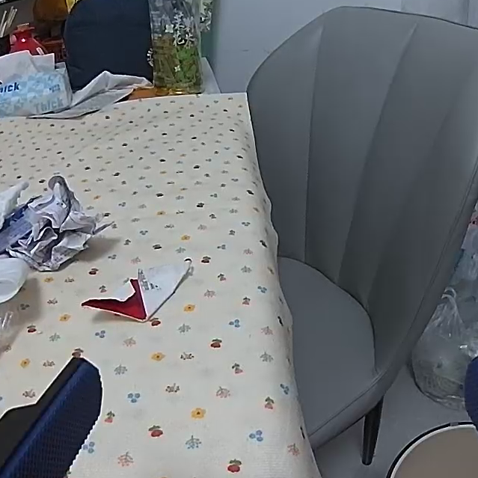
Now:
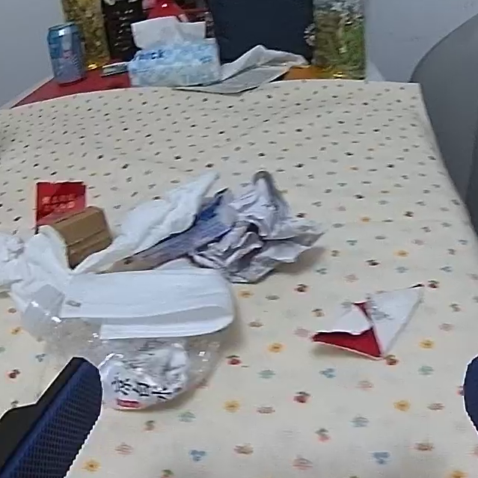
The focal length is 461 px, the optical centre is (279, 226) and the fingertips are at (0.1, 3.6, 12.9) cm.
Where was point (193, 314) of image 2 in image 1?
out of view
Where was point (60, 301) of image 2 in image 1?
out of view
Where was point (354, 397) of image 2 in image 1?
[119, 351]
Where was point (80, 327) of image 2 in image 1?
out of view
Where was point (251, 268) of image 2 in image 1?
[52, 257]
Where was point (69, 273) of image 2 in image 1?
out of view
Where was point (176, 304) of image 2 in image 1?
out of view
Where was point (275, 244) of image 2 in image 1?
[67, 235]
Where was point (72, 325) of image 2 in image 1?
out of view
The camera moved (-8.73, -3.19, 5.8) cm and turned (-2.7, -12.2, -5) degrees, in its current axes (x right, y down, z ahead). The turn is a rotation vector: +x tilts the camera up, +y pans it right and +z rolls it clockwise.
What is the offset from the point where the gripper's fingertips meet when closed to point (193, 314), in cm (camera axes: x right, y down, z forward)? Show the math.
Same point in image 1: out of view, so can't triangulate
Estimated depth ≈ 23.0 cm
Right of the camera ≈ -4.4 cm
Down from the camera ≈ 4.5 cm
From the fingertips = (right, down, depth) - fingertips = (-4.4, 4.5, 23.0) - (0.1, 3.6, 12.9) = (-4.5, 0.9, 10.1) cm
Between the fingers? no
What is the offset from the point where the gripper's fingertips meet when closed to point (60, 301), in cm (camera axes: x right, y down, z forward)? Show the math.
Same point in image 1: out of view, so can't triangulate
Estimated depth ≈ 23.4 cm
Right of the camera ≈ -12.3 cm
Down from the camera ≈ 4.2 cm
From the fingertips = (right, down, depth) - fingertips = (-12.3, 4.2, 23.4) - (0.1, 3.6, 12.9) = (-12.4, 0.6, 10.5) cm
Between the fingers? no
